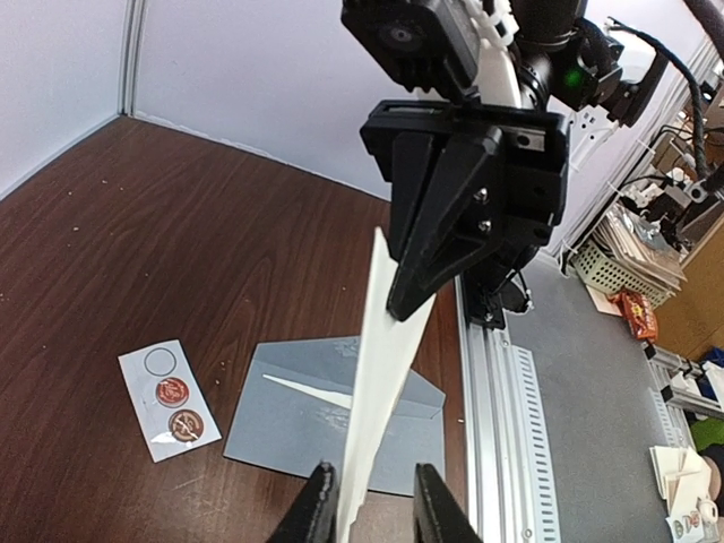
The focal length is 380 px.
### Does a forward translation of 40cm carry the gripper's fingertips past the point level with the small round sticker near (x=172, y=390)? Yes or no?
Yes.

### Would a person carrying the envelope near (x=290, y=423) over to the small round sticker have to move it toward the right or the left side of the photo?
left

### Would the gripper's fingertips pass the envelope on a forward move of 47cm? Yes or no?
Yes.

